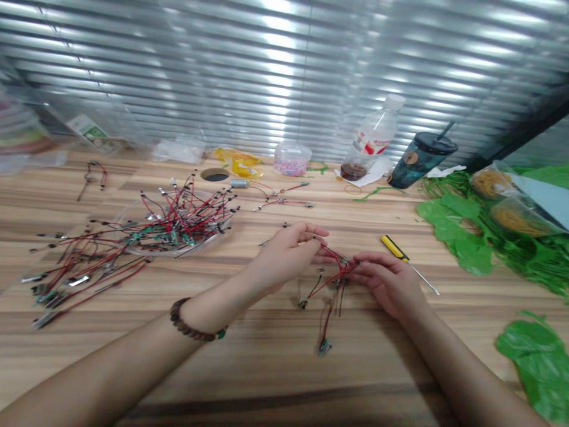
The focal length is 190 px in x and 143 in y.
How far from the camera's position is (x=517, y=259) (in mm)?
303

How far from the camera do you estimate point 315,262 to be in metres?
0.245

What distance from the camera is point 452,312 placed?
0.241m

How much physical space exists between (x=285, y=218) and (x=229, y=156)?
26.2cm

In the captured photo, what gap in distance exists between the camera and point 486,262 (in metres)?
0.298

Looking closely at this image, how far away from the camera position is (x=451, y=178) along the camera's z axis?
47.4 cm

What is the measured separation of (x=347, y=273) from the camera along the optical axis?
0.871 feet

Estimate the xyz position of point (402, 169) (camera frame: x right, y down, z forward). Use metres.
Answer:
(0.279, -0.140, 0.407)

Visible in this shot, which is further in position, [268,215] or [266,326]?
[268,215]

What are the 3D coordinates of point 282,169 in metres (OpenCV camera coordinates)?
(-0.002, -0.137, 0.445)

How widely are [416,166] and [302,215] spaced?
301 mm

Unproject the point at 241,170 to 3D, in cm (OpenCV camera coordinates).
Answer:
(-9.2, -12.7, 44.1)

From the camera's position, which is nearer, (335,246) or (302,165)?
(335,246)

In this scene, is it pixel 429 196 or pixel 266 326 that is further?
pixel 429 196

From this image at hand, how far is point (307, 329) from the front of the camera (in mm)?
239

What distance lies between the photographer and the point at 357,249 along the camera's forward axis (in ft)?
1.078

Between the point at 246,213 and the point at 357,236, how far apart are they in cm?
21.8

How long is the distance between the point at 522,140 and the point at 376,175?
14.34 inches

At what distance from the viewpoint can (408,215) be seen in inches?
14.83

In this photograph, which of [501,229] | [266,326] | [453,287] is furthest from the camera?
[501,229]

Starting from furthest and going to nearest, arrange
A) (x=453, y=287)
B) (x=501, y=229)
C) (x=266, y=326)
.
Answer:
1. (x=501, y=229)
2. (x=453, y=287)
3. (x=266, y=326)

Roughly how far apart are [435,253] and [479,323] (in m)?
0.138

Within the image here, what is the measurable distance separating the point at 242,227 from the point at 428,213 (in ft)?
1.303
